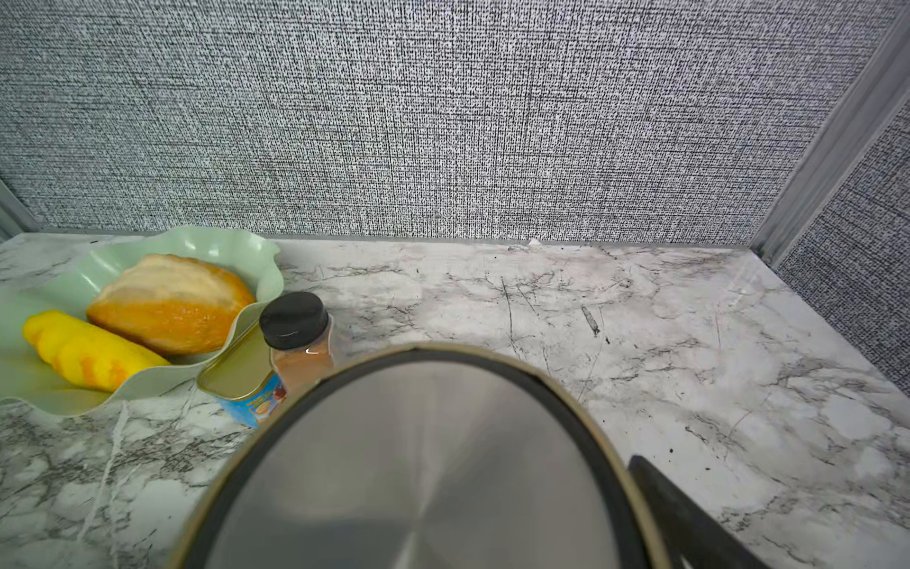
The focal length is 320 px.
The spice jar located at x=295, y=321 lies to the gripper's left.
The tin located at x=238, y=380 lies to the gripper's left.
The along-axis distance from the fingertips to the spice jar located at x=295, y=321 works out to 12.4 centimetres.
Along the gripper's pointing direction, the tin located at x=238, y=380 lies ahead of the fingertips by 12.8 centimetres.
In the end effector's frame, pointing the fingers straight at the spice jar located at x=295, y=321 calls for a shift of 11.7 centimetres to the left and 2.9 centimetres down.
